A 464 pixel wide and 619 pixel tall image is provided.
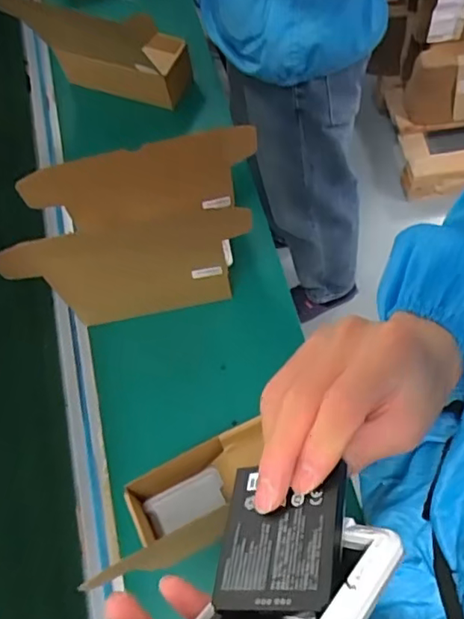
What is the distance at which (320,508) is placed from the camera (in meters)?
0.272

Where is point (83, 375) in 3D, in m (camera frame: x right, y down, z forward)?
(-0.206, 0.093, 0.804)

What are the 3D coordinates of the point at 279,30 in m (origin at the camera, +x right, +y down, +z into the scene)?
(0.069, -0.400, 0.839)

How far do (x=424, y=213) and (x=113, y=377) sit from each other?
4.912 ft

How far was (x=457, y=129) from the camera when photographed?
1.917 metres

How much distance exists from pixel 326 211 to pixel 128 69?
511 mm

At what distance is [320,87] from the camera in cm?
93.0

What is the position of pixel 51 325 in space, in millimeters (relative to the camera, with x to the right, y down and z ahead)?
(-271, 26, 874)

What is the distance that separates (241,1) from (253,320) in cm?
47.0

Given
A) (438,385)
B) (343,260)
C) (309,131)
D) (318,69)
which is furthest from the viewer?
(343,260)

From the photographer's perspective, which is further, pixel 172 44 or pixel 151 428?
pixel 172 44

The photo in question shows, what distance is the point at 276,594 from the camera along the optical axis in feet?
0.837

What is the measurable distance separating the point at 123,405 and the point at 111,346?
0.087 metres

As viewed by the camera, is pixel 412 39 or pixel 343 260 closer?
pixel 343 260

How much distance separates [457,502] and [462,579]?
56 mm

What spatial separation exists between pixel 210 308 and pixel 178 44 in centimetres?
52.5

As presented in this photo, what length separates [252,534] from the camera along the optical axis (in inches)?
11.05

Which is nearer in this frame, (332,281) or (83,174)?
(83,174)

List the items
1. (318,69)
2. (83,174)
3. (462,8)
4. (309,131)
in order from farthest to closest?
(462,8) > (309,131) > (318,69) > (83,174)

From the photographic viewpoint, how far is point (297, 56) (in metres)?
0.848

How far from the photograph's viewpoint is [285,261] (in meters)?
1.772

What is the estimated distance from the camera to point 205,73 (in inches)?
42.53

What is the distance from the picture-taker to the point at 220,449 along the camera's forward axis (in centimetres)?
68.5
